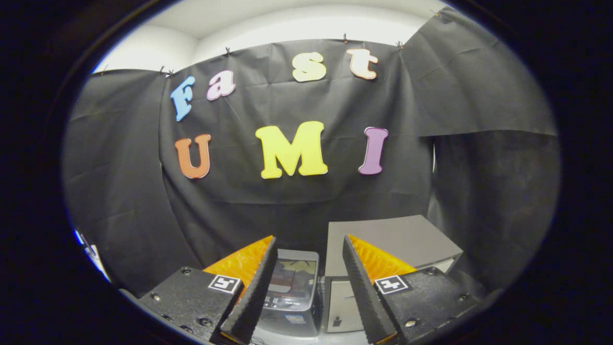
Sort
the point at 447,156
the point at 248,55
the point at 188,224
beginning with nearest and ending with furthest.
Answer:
the point at 447,156
the point at 248,55
the point at 188,224

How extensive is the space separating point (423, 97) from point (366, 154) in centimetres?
51.7

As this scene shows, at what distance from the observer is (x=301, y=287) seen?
492 millimetres

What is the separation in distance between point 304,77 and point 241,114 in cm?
43.3

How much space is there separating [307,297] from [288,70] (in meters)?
1.263

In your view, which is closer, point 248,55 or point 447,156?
point 447,156

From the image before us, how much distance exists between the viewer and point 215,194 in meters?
0.965

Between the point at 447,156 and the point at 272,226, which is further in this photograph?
the point at 272,226

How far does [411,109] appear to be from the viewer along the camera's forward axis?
30.38 inches

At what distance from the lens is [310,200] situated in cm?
92.0

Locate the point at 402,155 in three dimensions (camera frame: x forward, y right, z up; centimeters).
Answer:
(83.8, 54.0, 10.9)

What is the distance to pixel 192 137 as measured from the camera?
0.910m

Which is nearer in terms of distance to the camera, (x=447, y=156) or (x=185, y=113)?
(x=447, y=156)

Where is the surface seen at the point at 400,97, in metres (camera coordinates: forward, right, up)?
(0.785, 0.549, 0.513)

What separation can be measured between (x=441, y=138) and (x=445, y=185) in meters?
0.287

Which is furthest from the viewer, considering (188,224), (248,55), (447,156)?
(188,224)

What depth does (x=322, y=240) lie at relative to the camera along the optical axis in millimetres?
983

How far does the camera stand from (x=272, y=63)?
2.671 ft

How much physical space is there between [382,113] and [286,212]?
840 millimetres

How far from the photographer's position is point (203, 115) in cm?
88.3

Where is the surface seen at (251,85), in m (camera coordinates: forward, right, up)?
(0.840, -0.336, 0.592)

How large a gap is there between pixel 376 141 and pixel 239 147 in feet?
2.510

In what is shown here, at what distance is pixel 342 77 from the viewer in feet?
2.587
